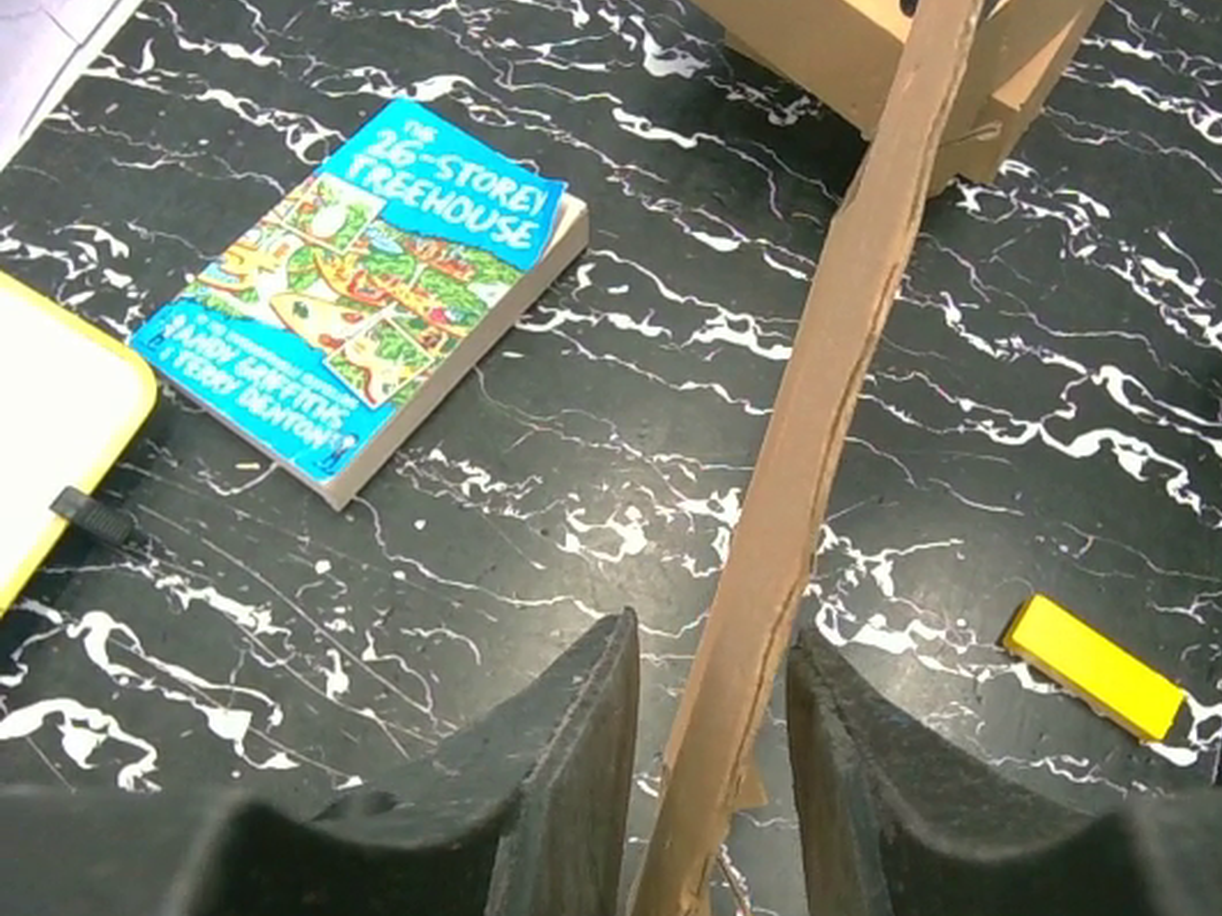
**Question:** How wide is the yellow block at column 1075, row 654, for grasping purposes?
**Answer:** 3.1 centimetres

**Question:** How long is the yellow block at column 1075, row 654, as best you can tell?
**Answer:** 8.9 centimetres

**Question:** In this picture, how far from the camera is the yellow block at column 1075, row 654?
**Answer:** 44.3 centimetres

